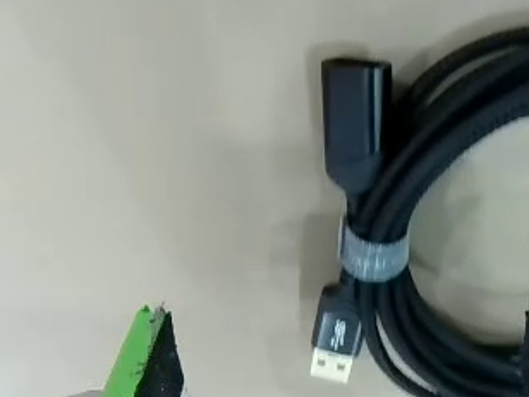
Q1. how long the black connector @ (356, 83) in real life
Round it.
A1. around 3 centimeters

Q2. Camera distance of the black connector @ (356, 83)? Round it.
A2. Roughly 15 centimeters.

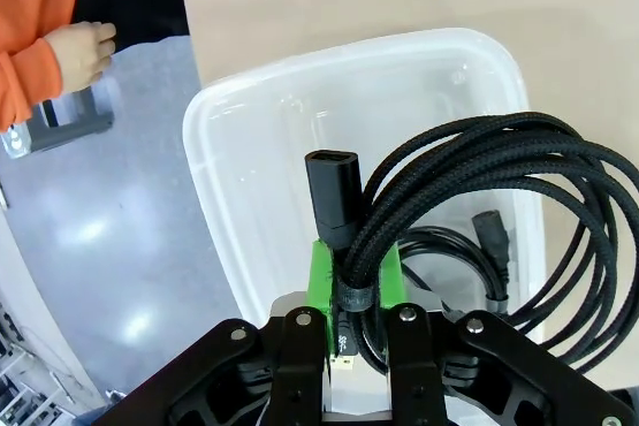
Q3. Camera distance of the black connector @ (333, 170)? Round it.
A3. Roughly 12 centimeters.

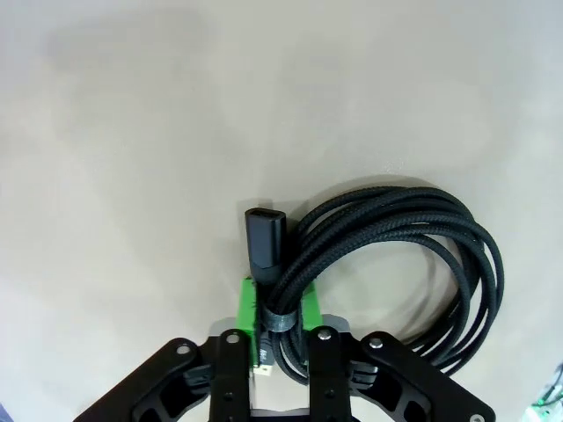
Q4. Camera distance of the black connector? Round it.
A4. Roughly 12 centimeters.

